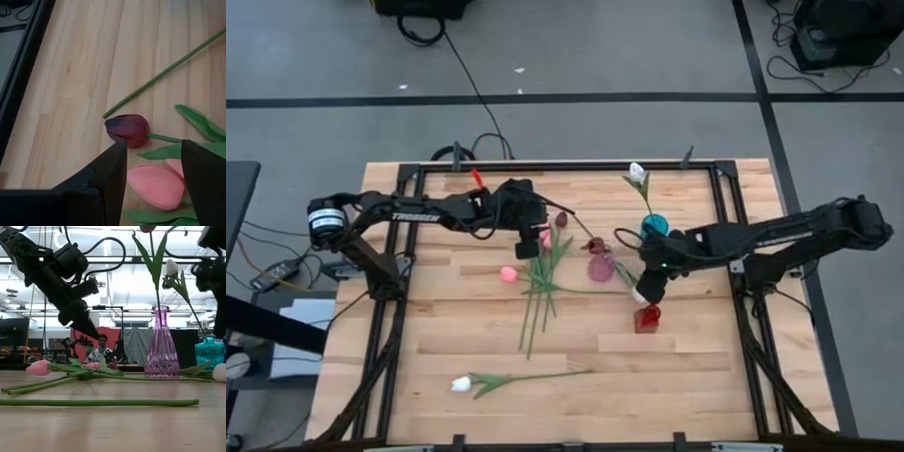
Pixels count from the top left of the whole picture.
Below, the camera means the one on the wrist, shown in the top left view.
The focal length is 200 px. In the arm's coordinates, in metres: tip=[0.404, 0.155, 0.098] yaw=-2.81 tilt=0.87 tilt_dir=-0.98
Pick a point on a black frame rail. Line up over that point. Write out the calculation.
Black frame rail: at (11, 94)
Going straight down, the gripper lands at: (176, 175)
Offset right in the image ≈ -0.206 m
Offset up in the image ≈ 0.115 m
Image right, in the arm's axes = (cos(yaw), sin(yaw)) = (cos(-2.81), sin(-2.81)) = (-0.946, -0.326)
Image up, in the arm's axes = (-sin(yaw), cos(yaw)) = (0.326, -0.946)
Move = offset right × image right + offset up × image up = -0.206 × (-0.946, -0.326) + 0.115 × (0.326, -0.946) = (0.232, -0.042) m
Target = tip + move = (0.404, 0.155) + (0.232, -0.042) = (0.636, 0.113) m
Distance to move = √(0.232² + (-0.042)²) = 0.236 m
Lined up already (within 0.02 m)? 0.236 ≥ 0.02, so no
